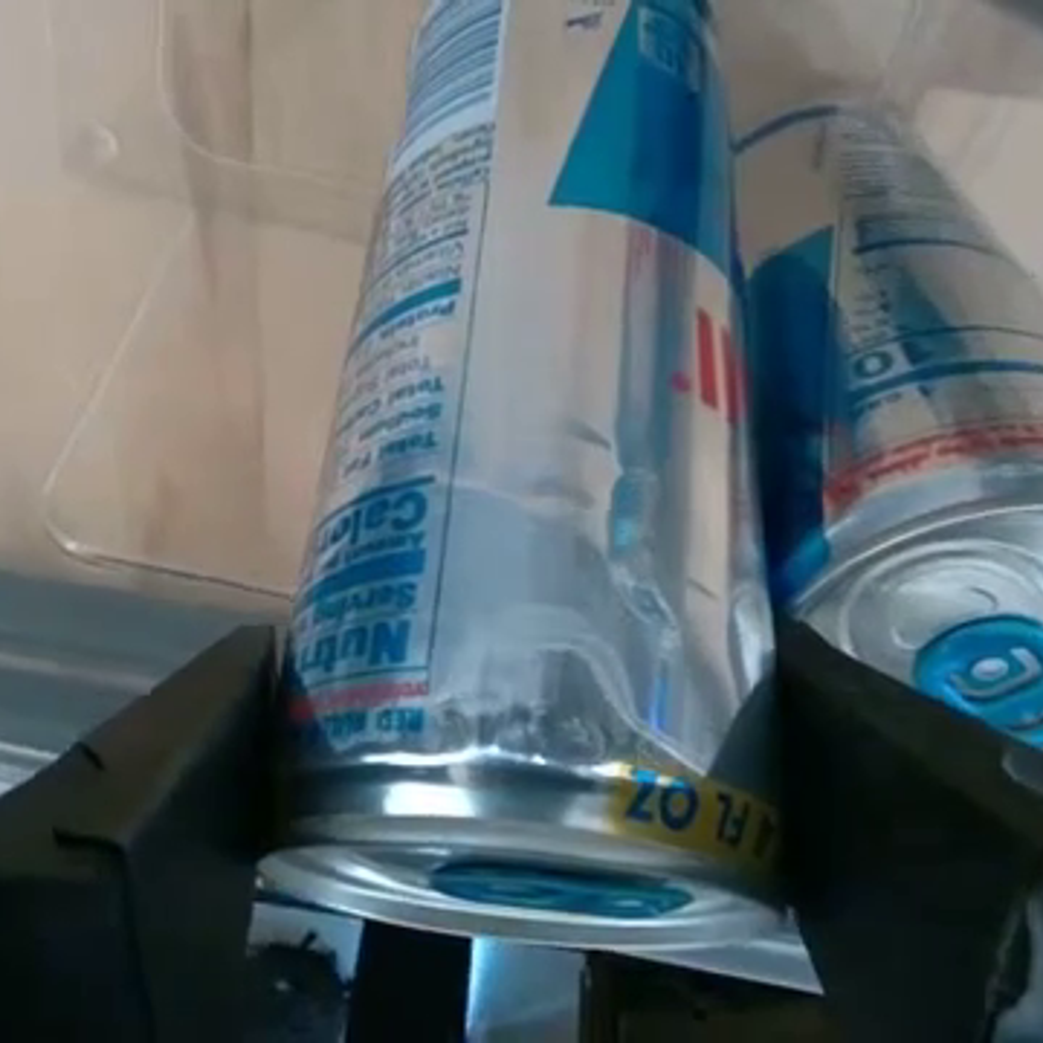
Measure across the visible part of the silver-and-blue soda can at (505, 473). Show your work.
True size ~ 4.3 cm
Endpoints: (325, 473), (748, 473)
Size in the image = 748 - 325 = 423 px
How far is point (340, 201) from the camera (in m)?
0.218
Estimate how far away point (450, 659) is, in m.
0.078
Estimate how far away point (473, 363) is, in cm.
9.3
